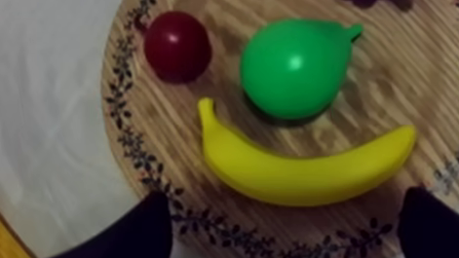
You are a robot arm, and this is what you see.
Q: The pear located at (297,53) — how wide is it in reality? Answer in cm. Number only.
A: 6.8
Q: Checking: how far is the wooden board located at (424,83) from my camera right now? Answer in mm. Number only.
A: 272
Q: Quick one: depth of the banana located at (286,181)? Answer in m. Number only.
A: 0.245
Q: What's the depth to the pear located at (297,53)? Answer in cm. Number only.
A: 22.3
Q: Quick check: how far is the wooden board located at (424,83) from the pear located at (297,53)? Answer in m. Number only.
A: 0.111
